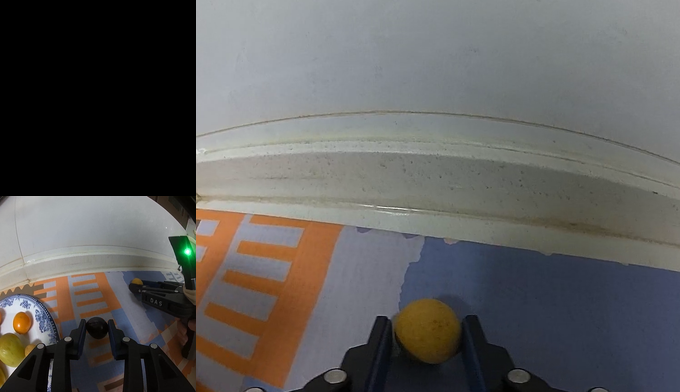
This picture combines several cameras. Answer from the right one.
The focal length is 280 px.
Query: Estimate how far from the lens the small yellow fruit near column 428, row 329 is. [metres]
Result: 0.099 m, roughly.
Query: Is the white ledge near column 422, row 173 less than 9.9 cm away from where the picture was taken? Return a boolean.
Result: false
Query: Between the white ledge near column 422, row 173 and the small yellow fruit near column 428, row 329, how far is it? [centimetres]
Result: It comes to 9.5 cm.
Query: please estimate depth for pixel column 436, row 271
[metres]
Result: Roughly 0.143 m.
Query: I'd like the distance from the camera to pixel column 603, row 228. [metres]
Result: I'd estimate 0.169 m.
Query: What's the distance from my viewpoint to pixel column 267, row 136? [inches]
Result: Roughly 7.0 in.
